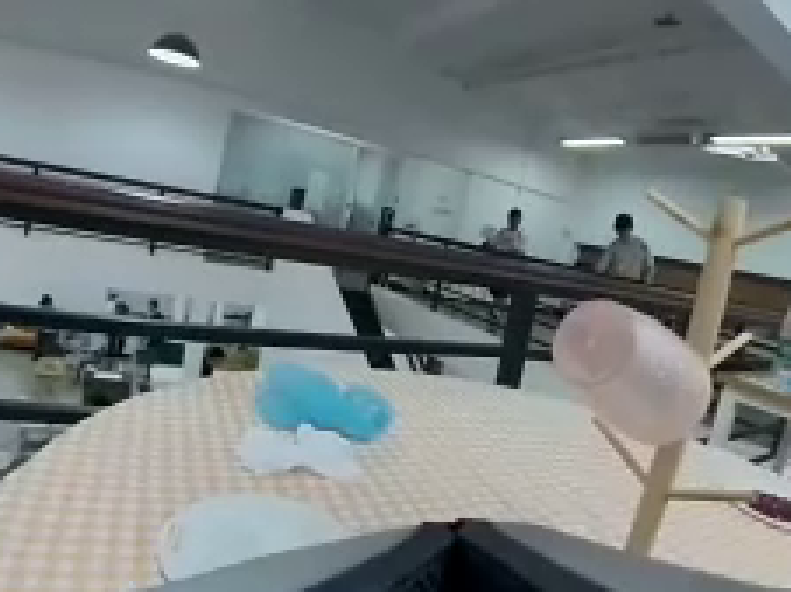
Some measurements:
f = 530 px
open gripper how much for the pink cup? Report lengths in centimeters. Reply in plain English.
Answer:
To fit around the pink cup, the fingers should spread 6.1 centimetres.
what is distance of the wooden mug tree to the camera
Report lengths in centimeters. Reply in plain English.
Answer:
The distance from the camera to the wooden mug tree is 35.1 centimetres.
